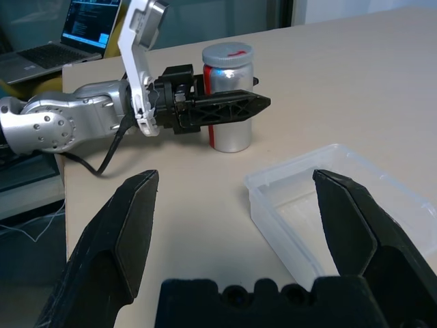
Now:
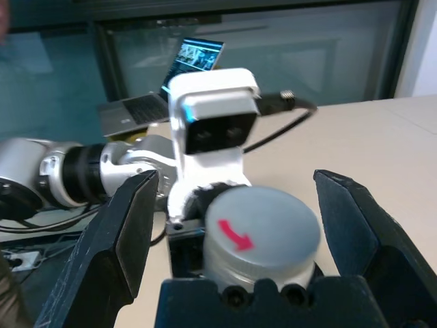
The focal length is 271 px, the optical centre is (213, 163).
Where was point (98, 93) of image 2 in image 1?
out of view
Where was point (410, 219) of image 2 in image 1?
[312, 95]
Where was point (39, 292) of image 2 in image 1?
out of view
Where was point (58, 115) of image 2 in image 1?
out of view
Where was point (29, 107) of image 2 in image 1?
out of view
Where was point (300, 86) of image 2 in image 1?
[206, 33]
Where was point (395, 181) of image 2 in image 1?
[298, 76]
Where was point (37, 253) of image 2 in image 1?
out of view
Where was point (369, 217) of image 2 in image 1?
on the gripper
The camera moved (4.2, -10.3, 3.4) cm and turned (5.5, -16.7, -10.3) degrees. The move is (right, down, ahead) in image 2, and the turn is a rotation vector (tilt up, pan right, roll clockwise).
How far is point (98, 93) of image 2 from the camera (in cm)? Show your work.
In image 1: out of view, so can't triangulate
Depth by eye ≈ 116.9 cm
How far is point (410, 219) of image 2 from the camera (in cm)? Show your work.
In image 1: (312, 95)
Lens distortion: small
Without the rotation = (312, 95) rotated by (-5.5, 16.7, 10.3) degrees = (423, 142)
Shift in y = 142 - 219 = -77 px
Pixels from centre = 142 - 163 = -21 px
Depth = (focal length · move down - pixels from centre · move ahead) / shift = (271 · (-10.3) - (-21) · 3.4) / (-77) = (-2791.3 - (-71.4)) / (-77) = -2719.9 / (-77) = 35.3 cm
